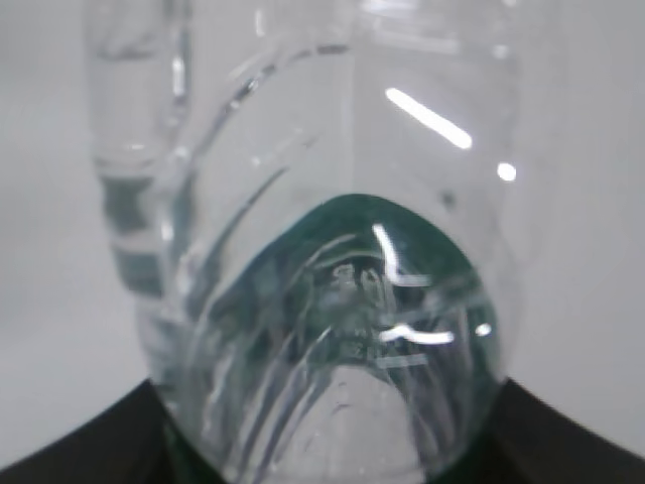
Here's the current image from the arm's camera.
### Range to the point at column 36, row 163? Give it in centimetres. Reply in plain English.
The depth is 23.2 cm.

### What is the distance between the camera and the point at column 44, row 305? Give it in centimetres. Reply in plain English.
Around 24.9 cm.

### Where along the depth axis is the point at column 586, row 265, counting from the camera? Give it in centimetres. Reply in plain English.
Somewhere near 31.8 cm.

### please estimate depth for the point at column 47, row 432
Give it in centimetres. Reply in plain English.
About 26.4 cm.

